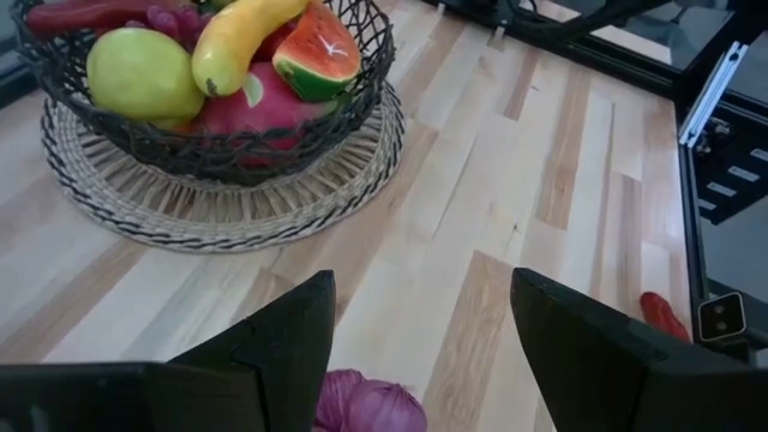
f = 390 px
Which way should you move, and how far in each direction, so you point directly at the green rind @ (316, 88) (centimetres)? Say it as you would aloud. Left seven centimetres, then up five centimetres
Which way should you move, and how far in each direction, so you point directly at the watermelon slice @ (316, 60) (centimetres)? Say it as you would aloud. Left seven centimetres, then up seven centimetres
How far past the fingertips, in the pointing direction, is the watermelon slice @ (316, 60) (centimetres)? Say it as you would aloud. Twenty-seven centimetres
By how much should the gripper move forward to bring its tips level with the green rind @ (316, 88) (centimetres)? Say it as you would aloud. Twenty-six centimetres
